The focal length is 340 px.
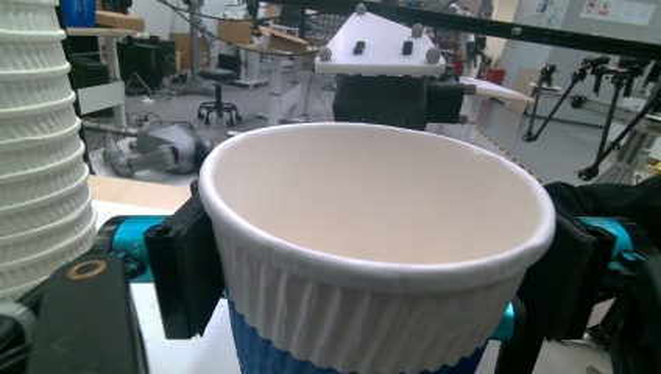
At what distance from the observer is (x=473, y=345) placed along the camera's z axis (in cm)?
6.5

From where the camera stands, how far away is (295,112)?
3.328 m

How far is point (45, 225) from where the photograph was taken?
0.551 feet

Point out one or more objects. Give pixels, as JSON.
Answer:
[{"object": "cup", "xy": [374, 203]}]

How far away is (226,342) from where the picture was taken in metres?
0.323

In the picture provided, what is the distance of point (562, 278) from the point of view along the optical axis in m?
0.073

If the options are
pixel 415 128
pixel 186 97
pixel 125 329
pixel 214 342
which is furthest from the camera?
pixel 186 97

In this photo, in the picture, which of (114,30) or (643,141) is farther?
(114,30)

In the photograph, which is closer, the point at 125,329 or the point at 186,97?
the point at 125,329

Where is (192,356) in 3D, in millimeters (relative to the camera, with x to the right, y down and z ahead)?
(-125, 154, 305)

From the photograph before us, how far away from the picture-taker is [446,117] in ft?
0.515

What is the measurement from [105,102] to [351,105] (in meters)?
2.703

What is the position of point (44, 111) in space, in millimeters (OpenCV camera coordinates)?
(-132, -35, 154)

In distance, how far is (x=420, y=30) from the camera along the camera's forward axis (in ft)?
0.492

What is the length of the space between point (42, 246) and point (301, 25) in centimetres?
299.6

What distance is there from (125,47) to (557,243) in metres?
4.300

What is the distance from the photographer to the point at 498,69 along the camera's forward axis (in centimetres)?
372.9

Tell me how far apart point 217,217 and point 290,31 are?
114.45 inches
